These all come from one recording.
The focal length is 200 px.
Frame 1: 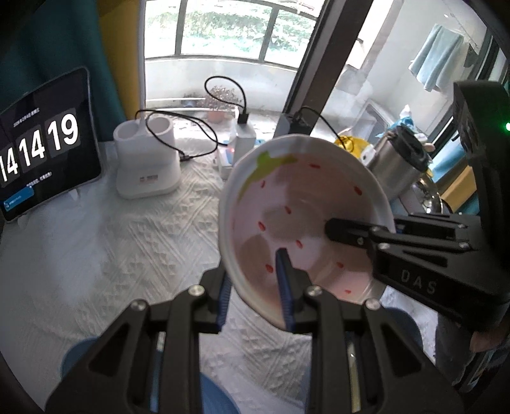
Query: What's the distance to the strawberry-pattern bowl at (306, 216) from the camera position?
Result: 15.3 centimeters.
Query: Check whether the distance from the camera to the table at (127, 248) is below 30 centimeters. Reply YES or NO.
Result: YES.
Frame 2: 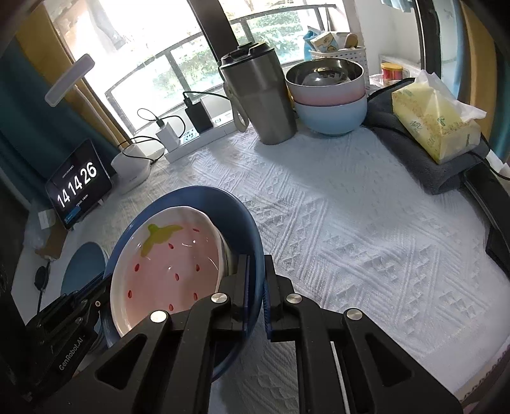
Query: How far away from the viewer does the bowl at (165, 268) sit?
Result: 17.3 centimeters.
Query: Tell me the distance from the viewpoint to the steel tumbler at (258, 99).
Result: 25.3 centimeters.
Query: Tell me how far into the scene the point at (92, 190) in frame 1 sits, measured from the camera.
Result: 22.2 centimeters.
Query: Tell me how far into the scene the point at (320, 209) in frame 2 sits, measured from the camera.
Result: 20.9 centimeters.
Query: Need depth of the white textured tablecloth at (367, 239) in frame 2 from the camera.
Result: 16.7 centimeters.
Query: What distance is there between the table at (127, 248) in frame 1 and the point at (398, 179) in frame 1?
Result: 37.0 centimeters.
